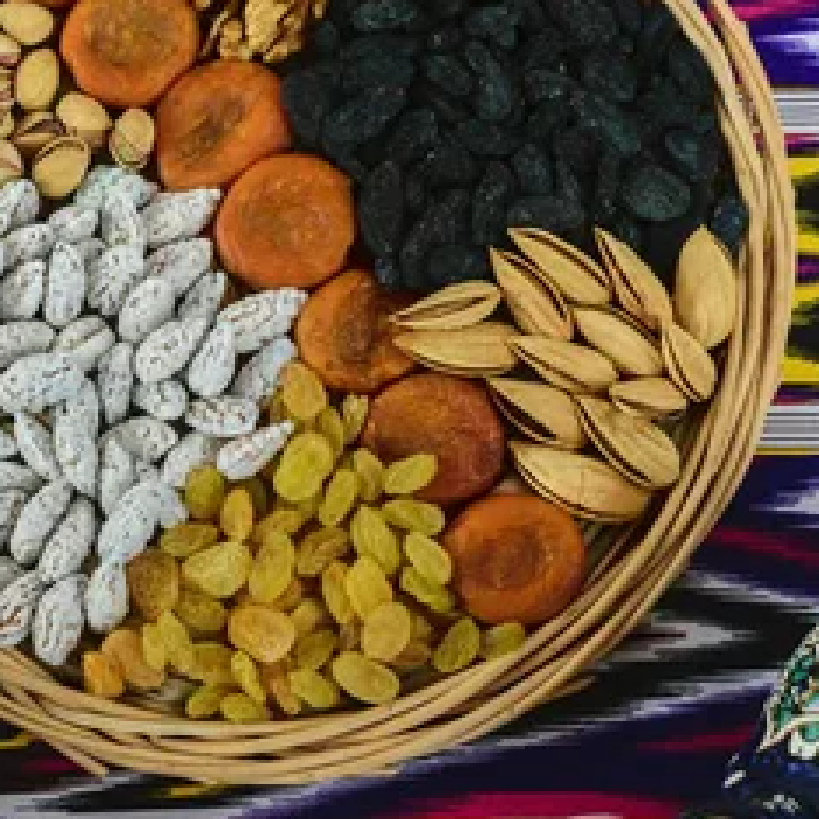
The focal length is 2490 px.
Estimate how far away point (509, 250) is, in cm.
62.1
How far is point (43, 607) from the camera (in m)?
0.62
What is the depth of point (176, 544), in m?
0.62
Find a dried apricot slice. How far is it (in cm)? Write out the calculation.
Position in the image: (439, 432)
Edge pixels: (383, 393), (502, 474)
Size in pixels = sqrt((502 - 383)^2 + (474 - 393)^2) = 144 px
Real size: about 3.6 cm
Depth = focal length * real size / size in pixels = 2490 * 3.6 / 144 = 62.2 cm
